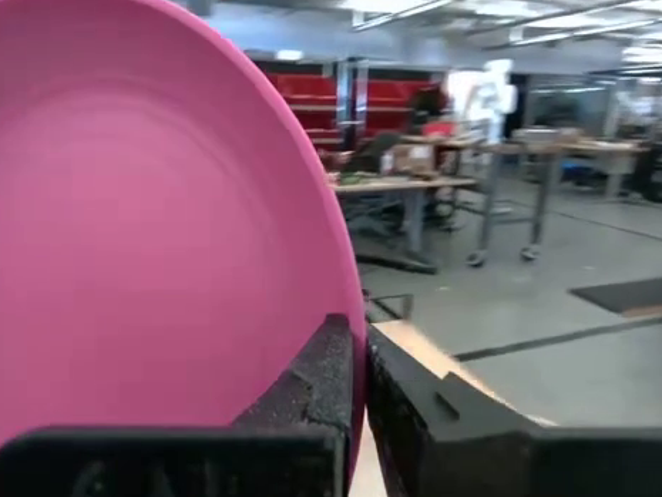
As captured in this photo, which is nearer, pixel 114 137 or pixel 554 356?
pixel 114 137

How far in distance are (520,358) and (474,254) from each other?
4.851 ft

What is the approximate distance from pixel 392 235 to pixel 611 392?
2.223 meters

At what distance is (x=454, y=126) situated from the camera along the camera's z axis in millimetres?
4112

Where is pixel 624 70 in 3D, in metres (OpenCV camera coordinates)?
(3.262, -1.987, 5.319)

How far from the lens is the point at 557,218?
5110 mm

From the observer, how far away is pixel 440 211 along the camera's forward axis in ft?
14.306

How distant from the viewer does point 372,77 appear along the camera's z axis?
4242mm

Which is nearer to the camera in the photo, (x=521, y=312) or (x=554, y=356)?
(x=554, y=356)

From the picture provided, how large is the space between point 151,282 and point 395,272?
11.035ft

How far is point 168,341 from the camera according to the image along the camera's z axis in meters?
0.134

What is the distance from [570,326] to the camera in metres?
2.742

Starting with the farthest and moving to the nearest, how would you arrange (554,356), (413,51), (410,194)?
(413,51) > (410,194) > (554,356)

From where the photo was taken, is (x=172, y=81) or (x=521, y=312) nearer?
(x=172, y=81)

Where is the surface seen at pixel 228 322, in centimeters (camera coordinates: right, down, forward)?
(-3.0, 2.1, 13.2)

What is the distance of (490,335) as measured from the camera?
8.570 ft

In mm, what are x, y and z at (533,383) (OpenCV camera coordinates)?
(933, 627, 2184)

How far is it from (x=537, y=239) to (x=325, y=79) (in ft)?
7.436

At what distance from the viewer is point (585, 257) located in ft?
12.946

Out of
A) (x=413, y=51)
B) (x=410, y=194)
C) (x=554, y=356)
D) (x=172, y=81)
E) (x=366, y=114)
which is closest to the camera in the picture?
(x=172, y=81)

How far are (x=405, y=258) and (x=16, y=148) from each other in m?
3.582

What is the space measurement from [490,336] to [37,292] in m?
2.683

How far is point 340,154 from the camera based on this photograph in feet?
11.128
